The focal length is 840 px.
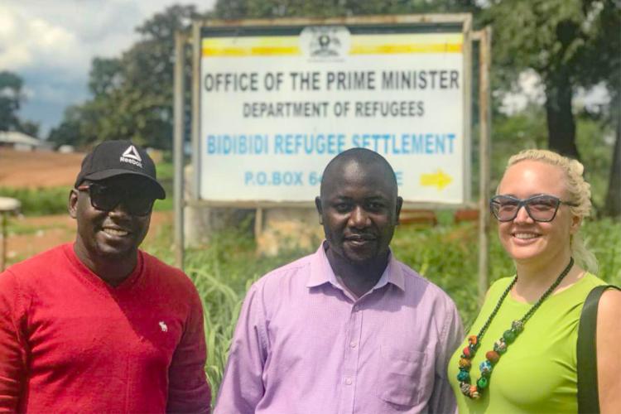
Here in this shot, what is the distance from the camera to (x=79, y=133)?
58.8 meters

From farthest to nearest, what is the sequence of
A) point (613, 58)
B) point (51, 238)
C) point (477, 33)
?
point (51, 238), point (613, 58), point (477, 33)

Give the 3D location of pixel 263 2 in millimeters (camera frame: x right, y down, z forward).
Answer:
(-1452, -6334, 26172)

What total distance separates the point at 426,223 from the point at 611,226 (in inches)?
114

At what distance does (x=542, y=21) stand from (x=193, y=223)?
22.3ft

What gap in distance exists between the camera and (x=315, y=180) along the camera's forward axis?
575cm

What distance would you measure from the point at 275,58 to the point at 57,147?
68571 millimetres

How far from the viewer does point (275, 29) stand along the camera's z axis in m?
5.79

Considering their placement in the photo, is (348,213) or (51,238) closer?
(348,213)

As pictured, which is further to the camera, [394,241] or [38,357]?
[394,241]

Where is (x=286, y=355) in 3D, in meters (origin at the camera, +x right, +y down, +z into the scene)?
(-0.07, 0.45, 2.58)

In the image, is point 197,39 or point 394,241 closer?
point 197,39

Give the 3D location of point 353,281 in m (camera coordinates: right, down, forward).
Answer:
(0.13, 0.23, 2.64)

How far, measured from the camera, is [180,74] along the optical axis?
589 cm

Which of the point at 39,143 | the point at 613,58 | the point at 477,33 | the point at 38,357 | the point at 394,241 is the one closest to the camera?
the point at 38,357

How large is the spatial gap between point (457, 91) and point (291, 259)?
237 cm

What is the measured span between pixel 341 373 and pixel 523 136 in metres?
26.1

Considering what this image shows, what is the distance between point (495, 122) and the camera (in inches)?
1081

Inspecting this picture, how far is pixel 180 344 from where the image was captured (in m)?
2.76

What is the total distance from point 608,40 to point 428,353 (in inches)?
549

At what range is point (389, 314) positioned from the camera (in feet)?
8.57

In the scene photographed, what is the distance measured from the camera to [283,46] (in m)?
5.78

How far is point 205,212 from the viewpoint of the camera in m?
10.8
